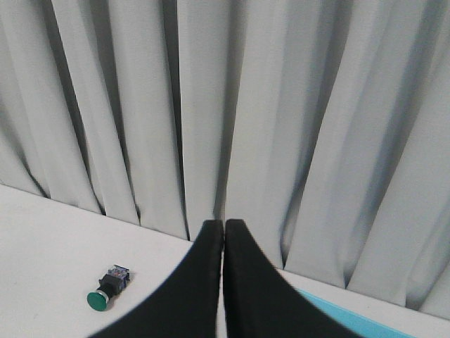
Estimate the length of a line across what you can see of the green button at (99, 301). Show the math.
Actual size ≈ 3.1 cm
Opposite edges: (88, 301), (105, 301)
Apparent size = 105 − 88 = 17 px
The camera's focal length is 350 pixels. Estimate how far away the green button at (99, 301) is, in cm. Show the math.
Depth = focal length × actual size / apparent size = 350 × 3.1 / 17 = 63.8 cm
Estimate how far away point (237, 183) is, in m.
0.591
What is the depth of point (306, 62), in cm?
46.2
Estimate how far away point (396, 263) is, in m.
0.561
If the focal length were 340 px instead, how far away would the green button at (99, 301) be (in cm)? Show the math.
Depth = focal length × actual size / apparent size = 340 × 3.1 / 17 = 62.0 cm
